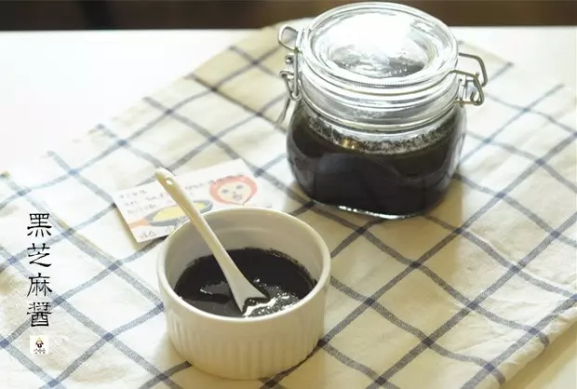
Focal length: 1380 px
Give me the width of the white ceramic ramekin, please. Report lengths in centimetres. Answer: 9.0 centimetres
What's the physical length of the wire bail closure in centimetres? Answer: 12.3 centimetres
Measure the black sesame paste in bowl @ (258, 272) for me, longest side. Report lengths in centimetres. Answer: 7.3 centimetres
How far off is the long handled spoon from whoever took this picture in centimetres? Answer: 72.6 centimetres
